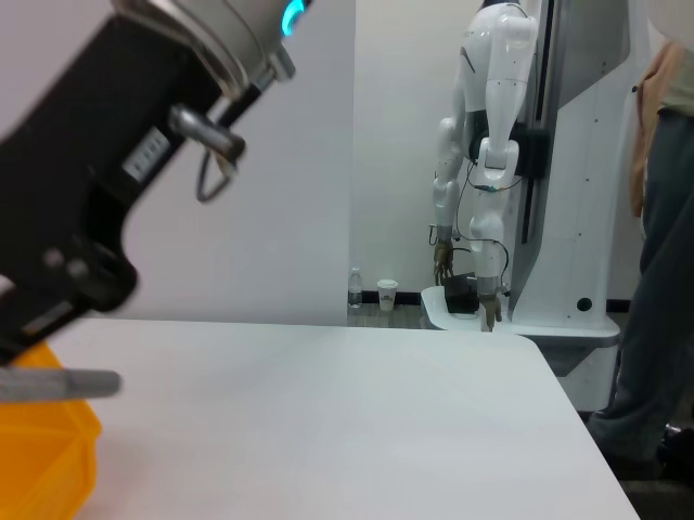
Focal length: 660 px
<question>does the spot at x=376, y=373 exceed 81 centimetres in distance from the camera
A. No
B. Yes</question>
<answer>A.</answer>
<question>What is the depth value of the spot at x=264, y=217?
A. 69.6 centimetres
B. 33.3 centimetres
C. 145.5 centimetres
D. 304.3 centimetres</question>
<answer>A.</answer>
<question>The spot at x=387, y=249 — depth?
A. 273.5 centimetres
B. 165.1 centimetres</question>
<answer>A.</answer>
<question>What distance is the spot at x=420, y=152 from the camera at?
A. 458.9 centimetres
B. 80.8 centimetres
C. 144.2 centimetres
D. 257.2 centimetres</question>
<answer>D.</answer>
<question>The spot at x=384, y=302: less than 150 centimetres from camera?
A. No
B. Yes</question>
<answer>A.</answer>
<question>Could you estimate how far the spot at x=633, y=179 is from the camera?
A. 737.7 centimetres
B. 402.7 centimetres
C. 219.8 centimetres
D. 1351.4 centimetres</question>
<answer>C.</answer>
